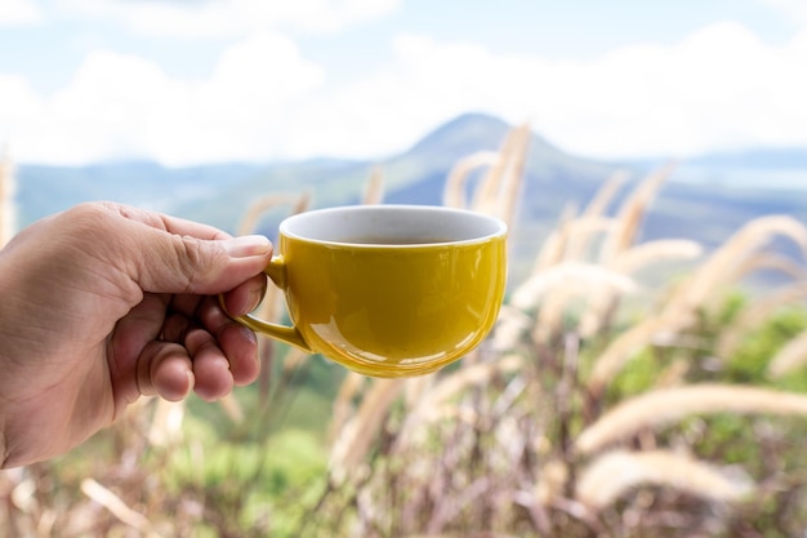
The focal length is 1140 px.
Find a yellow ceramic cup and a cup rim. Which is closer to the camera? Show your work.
Yellow ceramic cup: at (387, 285), depth ≈ 42.0 cm
Cup rim: at (387, 209), depth ≈ 48.5 cm
Comparison: 42.0 < 48.5
Answer: yellow ceramic cup
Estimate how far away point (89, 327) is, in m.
0.491
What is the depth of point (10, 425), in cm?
50.8
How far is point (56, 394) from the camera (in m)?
0.515
